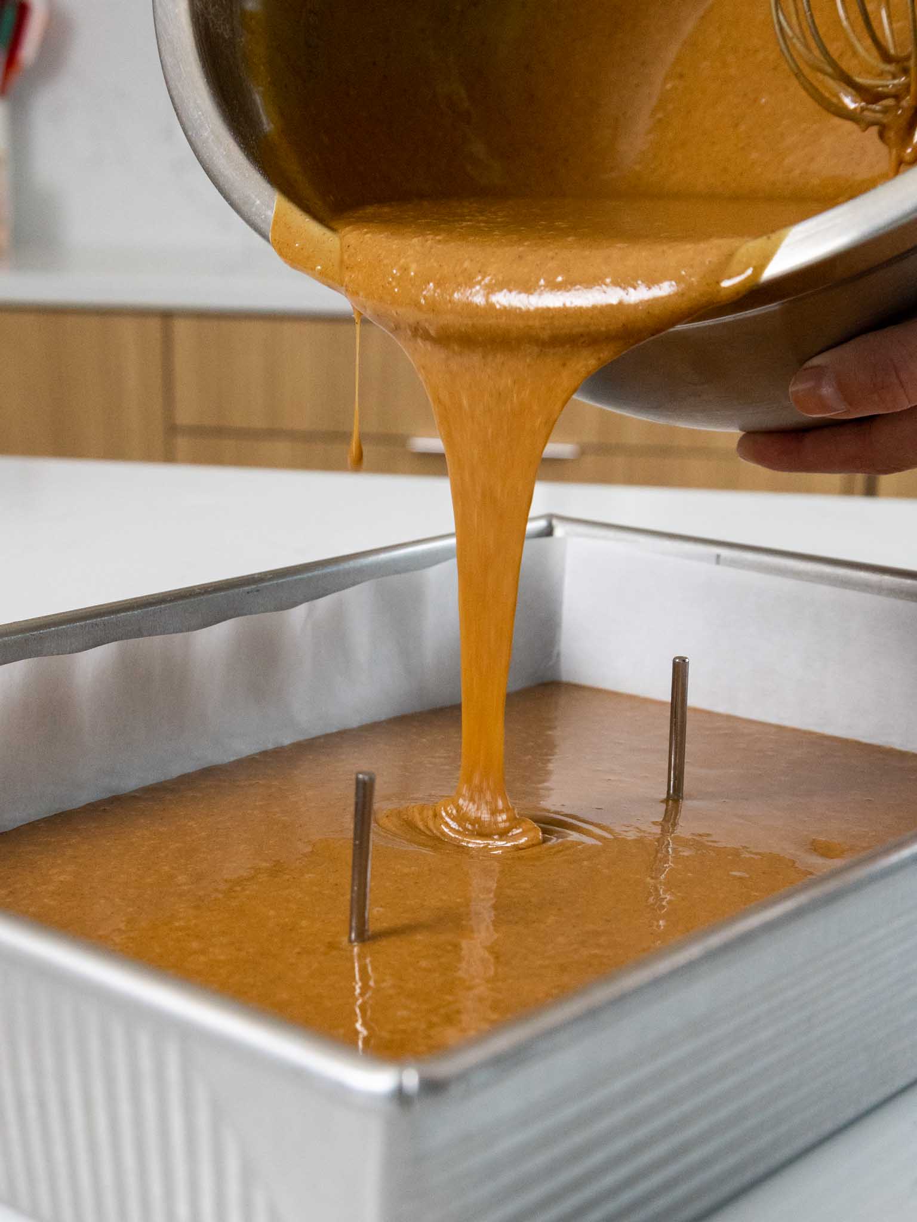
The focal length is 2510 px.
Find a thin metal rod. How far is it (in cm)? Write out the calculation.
Position in the image: (361, 857)
Opposite edges: (357, 941), (365, 772)
Apparent size = sqrt((365 - 357)^2 + (941 - 772)^2) = 169 px
Physical size ≈ 4.5 cm
Distance = focal length * physical size / apparent size = 2510 * 4.5 / 169 = 66.8 cm
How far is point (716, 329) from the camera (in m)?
0.725
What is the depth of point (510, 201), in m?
0.826
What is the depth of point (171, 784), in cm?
81.5
